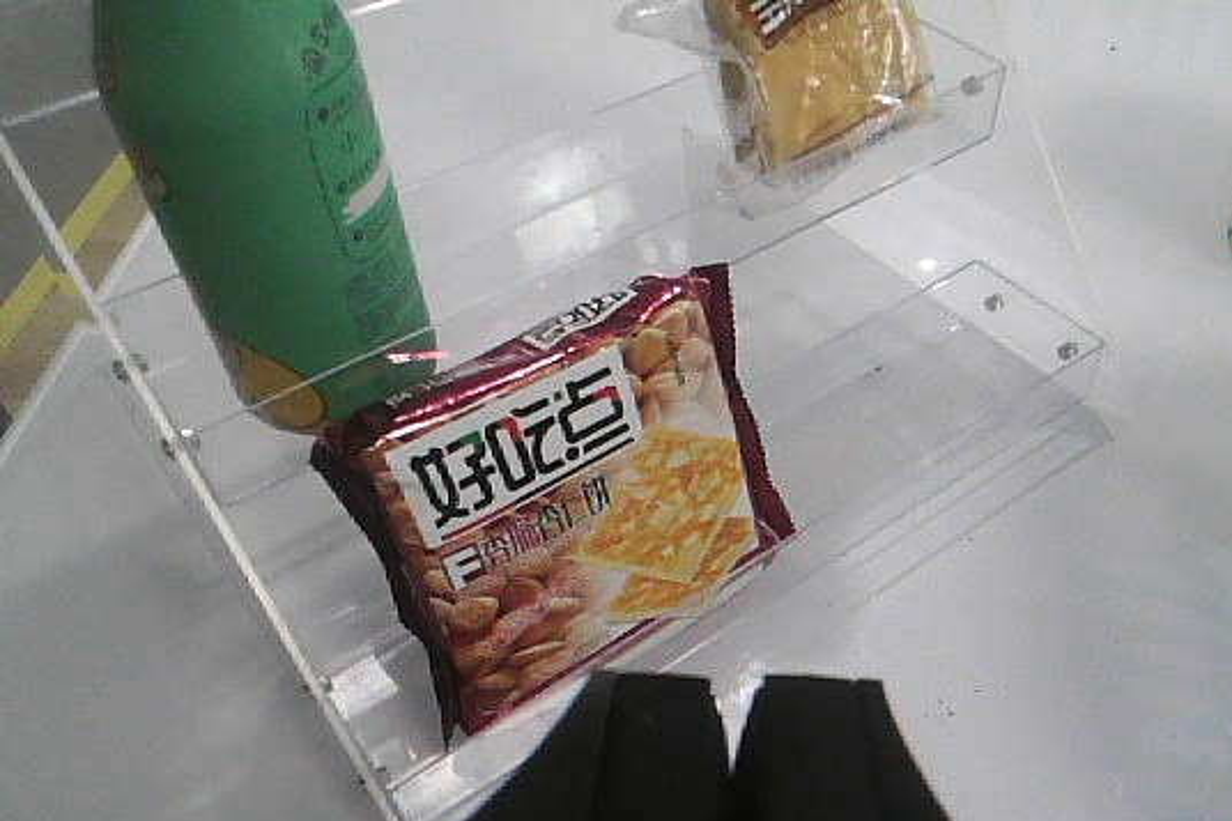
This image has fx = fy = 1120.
Which way should the green bottle at (237,104) be pushed to move it toward the nearest side edge of the photo, right or left?
(a) right
(b) left
Answer:
(b)
If you pan a magnifier upward starting at the photo's bottom edge, which of the brown-red snack packet at (559,495) or the green bottle at (237,104) does it pass over first?
(a) the green bottle
(b) the brown-red snack packet
Answer:
(b)
